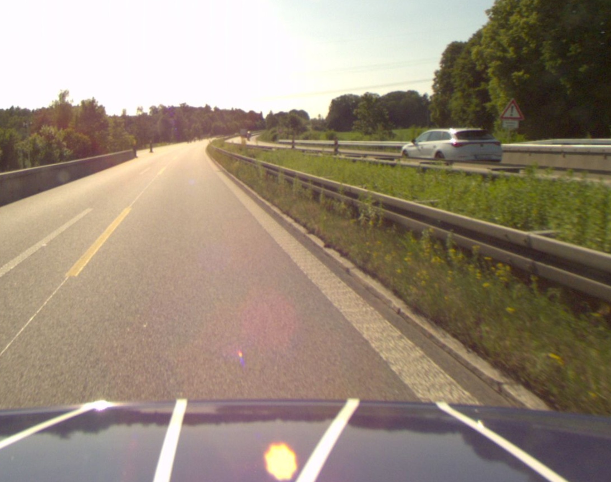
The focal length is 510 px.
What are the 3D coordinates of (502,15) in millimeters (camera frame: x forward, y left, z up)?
(64510, -22635, 27272)

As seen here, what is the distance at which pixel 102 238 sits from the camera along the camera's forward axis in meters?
8.21

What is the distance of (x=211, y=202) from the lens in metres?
13.0

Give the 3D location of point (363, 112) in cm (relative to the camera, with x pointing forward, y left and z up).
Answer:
(6177, -616, 1532)

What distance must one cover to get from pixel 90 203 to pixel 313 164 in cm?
596

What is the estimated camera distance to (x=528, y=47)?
58182 mm

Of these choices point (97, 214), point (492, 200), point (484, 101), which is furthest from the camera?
point (484, 101)

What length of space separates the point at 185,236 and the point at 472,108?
7558 centimetres

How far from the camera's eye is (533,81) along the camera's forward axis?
196 feet

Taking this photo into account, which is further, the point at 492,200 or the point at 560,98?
the point at 560,98

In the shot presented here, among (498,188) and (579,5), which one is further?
(579,5)

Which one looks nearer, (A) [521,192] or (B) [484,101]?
(A) [521,192]

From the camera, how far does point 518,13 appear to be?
59.9 meters

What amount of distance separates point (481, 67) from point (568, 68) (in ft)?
40.0

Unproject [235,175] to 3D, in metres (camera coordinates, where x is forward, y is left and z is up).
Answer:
(19.59, 2.85, 2.51)

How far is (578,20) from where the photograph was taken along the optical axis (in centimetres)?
5496

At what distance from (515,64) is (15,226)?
62.5m

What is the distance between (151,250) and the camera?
7469 mm

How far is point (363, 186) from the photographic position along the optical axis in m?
7.75

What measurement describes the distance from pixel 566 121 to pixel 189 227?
5886 cm

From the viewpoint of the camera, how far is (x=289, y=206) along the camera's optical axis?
10641 millimetres

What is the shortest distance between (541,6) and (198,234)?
59.7 m

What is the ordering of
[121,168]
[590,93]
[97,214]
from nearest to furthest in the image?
[97,214] → [121,168] → [590,93]
